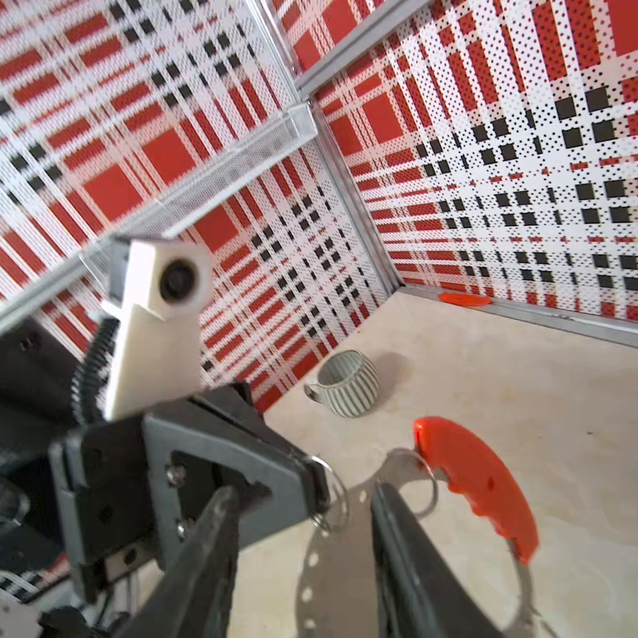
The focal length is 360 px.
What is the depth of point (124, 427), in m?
0.149
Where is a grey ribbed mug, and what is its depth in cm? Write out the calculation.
Pixel: (345, 391)
Edge pixels: (323, 364), (371, 407)
Apparent size = √((371 - 323)² + (407 - 364)²) = 64 px
Real size ≈ 10.6 cm
Depth = focal length × real size / apparent size = 360 × 10.6 / 64 = 59.6 cm
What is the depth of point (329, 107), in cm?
70.1
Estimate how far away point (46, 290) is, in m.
0.588
